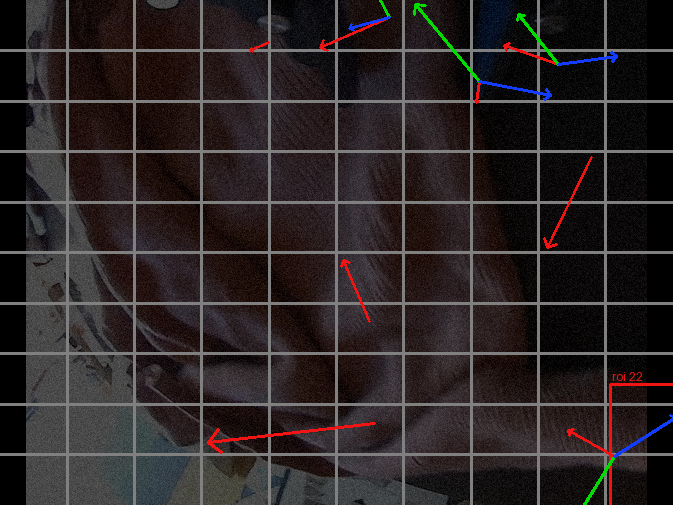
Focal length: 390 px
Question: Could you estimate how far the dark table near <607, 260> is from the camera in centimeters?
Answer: 11.8

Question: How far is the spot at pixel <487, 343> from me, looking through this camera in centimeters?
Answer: 15.1

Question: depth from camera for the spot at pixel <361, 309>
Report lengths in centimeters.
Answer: 16.1

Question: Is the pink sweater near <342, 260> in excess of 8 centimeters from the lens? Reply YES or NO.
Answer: YES.

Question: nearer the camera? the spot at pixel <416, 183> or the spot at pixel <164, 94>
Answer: spot at pixel <416, 183>

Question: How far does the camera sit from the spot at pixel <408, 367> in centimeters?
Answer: 17.3

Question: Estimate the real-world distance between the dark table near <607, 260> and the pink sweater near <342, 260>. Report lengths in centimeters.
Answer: 10.6

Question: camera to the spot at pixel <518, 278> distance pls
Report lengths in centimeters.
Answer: 13.8

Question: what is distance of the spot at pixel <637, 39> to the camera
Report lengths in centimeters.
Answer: 7.0

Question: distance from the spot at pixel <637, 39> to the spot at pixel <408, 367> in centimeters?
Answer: 16.1

